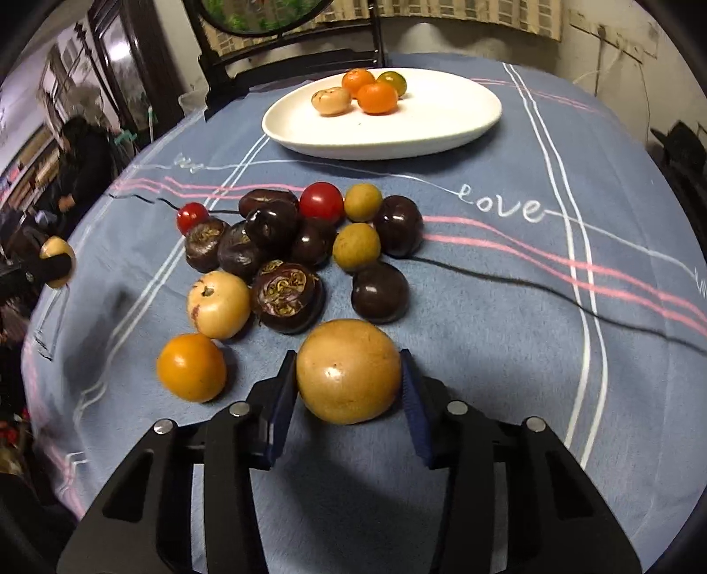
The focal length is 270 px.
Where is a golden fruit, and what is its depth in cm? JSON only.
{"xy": [357, 246], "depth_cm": 14.4}
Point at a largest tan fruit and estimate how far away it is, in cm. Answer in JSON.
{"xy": [349, 373], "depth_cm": 9.8}
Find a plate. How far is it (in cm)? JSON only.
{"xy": [445, 110], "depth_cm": 24.1}
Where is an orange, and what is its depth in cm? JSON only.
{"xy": [190, 363], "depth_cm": 11.2}
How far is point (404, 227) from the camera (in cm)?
14.3
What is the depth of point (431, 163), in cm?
20.1
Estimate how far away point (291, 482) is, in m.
0.099
